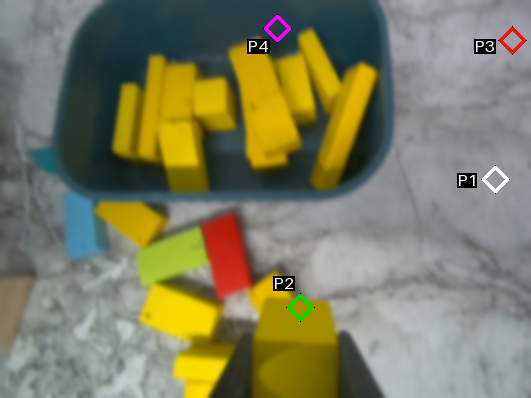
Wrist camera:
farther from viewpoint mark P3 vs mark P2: mark P3
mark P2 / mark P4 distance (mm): 231
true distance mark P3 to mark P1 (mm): 132
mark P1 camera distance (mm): 199
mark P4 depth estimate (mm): 238
